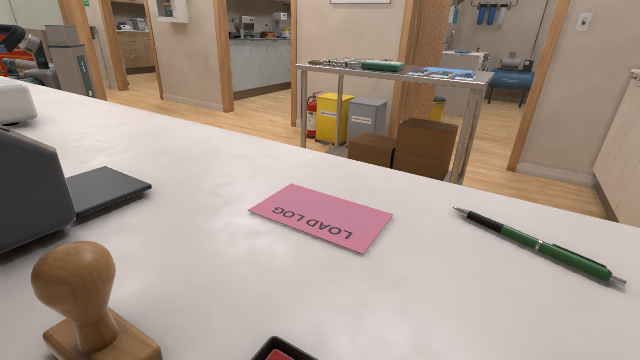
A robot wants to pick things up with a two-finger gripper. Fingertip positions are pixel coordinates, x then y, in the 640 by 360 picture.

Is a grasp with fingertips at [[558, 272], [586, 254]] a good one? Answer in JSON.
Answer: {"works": true}

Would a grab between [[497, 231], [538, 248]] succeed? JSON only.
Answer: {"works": false, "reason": "too_narrow"}

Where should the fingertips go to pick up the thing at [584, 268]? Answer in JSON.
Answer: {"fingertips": [[494, 243], [511, 225]]}

